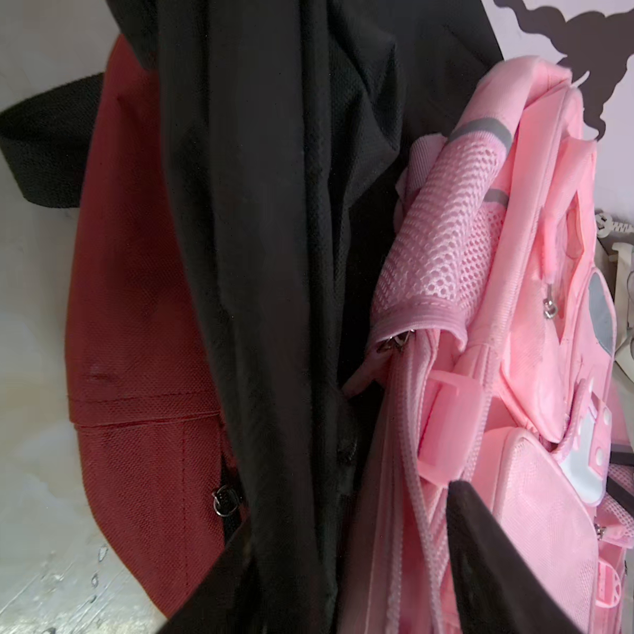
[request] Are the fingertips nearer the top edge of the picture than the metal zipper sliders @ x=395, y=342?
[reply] No
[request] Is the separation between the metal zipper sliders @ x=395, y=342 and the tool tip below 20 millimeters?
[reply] No
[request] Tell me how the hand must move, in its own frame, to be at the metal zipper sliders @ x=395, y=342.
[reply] Right by 11 millimeters, up by 26 millimeters and forward by 37 millimeters
